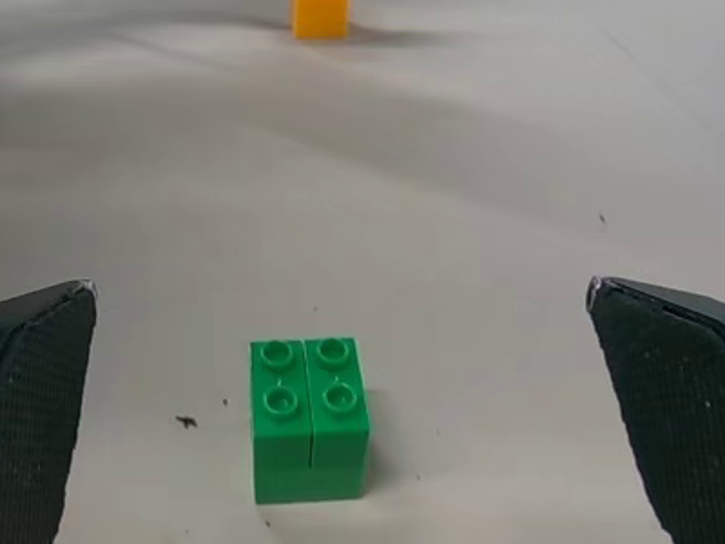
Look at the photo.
What is the Euclidean distance between pixel (182, 80) and pixel (334, 430) (inches)? Tell me briefly. Answer: Pixel (182, 80) and pixel (334, 430) sit about 9.3 in from each other.
Please determine how far apart pixel (655, 428) and pixel (524, 87) are. (Unit: inches) Tell me briefly. Answer: Going straight from pixel (655, 428) to pixel (524, 87) covers 12.2 in.
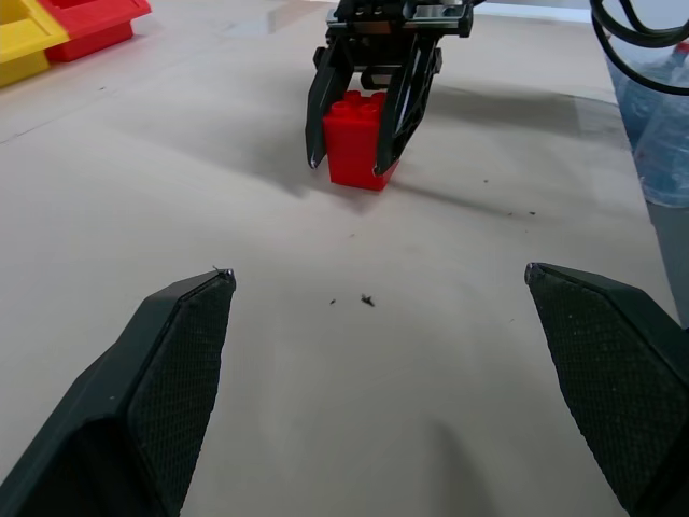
What is the Euclidean distance between pixel (573, 113) and pixel (596, 109) (inches)? Tell me briefly. Answer: Pixel (573, 113) and pixel (596, 109) sit about 1.0 in from each other.
Please determine how far apart pixel (525, 157) and pixel (339, 311) are. (Unit: inches) Tell me briefly. Answer: Going straight from pixel (525, 157) to pixel (339, 311) covers 6.6 in.
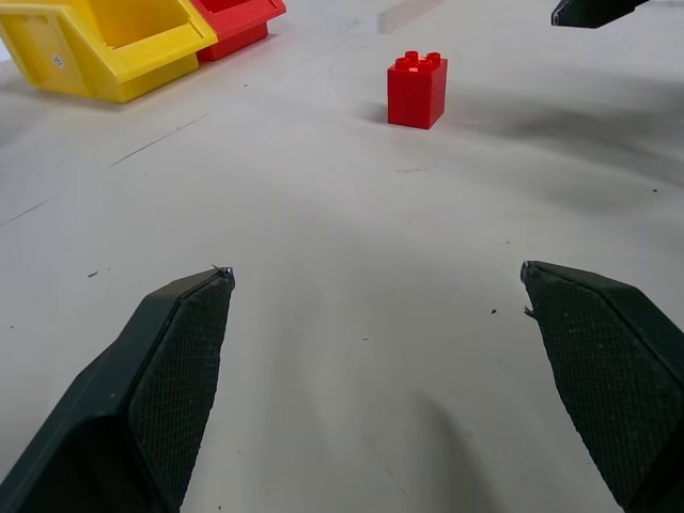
What is the Euclidean distance between pixel (179, 76) and pixel (500, 175) (inches)? Tell me briefly. Answer: Pixel (179, 76) and pixel (500, 175) sit about 12.1 in from each other.
Please determine how far apart pixel (416, 435) and pixel (655, 485) are. (Unit: inches) Tell me briefly. Answer: Going straight from pixel (416, 435) to pixel (655, 485) covers 2.7 in.
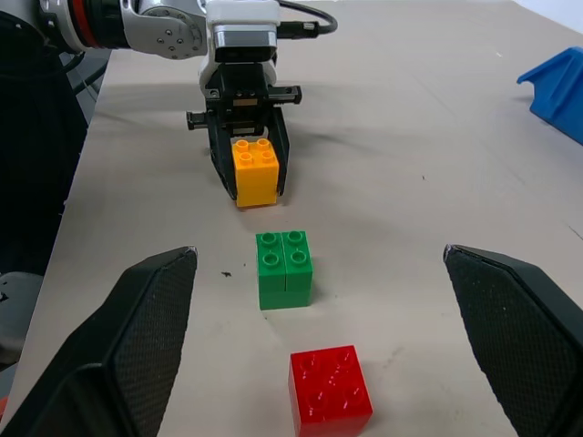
What is the Euclidean distance between pixel (149, 21) and pixel (244, 229) (inches)? Tell me briefly. Answer: Pixel (149, 21) and pixel (244, 229) sit about 7.5 in from each other.
Please determine how far apart pixel (332, 214) and pixel (570, 142) are. (Unit: inches) Tell me briefly. Answer: Going straight from pixel (332, 214) to pixel (570, 142) covers 11.5 in.
